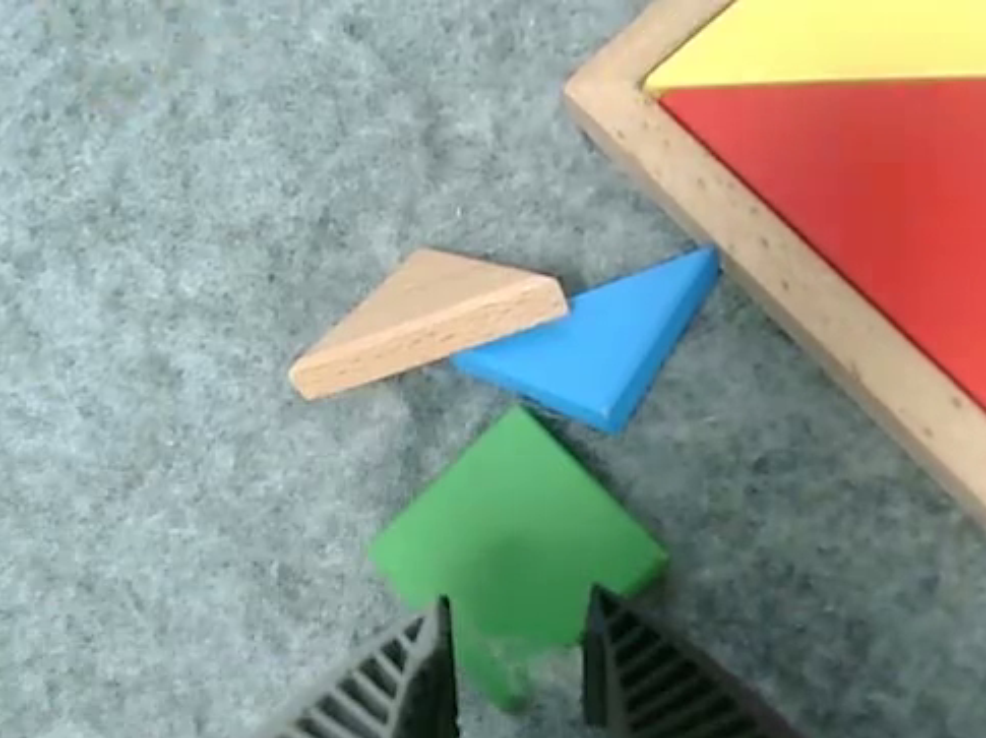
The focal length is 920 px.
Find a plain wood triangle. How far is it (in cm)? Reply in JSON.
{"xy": [425, 314], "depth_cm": 13.9}
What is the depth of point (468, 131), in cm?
15.5
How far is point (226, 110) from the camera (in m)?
0.167
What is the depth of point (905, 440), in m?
0.130
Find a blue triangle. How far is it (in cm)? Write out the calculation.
Pixel: (598, 336)
Edges: (578, 296), (636, 412)
Apparent size = sqrt((636 - 578)^2 + (412 - 296)^2) = 130 px
Actual size ≈ 2.0 cm
Depth = focal length * actual size / apparent size = 920 * 2.0 / 130 = 14.2 cm
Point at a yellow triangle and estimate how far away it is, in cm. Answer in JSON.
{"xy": [875, 39], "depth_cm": 13.7}
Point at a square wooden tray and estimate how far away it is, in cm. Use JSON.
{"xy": [852, 332], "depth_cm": 13.0}
